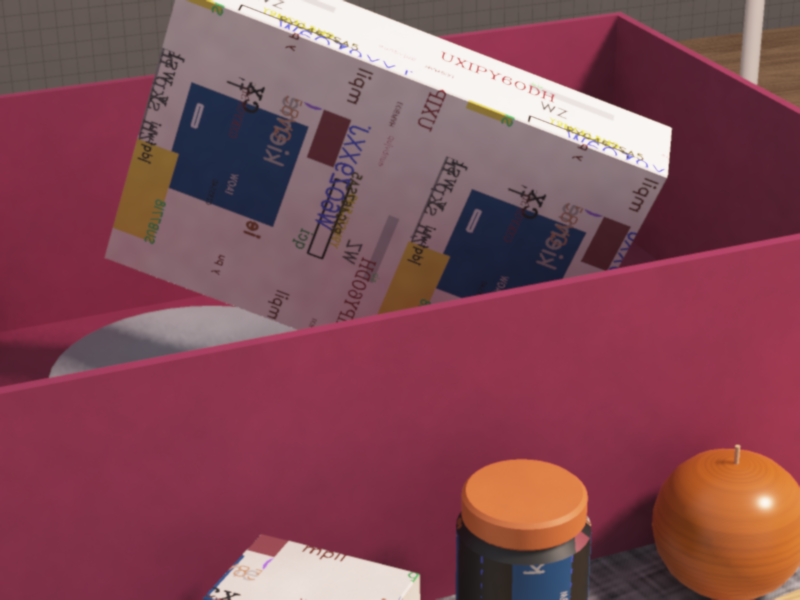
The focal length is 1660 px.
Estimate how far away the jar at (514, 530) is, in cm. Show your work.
Real span ≈ 6.3 cm
Opposite edges: (456, 530), (590, 530)
Span in pixels = 590 - 456 = 134 px
Depth = focal length * real span / span in pixels = 1660 * 6.3 / 134 = 78.0 cm
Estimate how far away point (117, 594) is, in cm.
79.3
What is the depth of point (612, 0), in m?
4.327
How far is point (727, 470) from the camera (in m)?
0.843
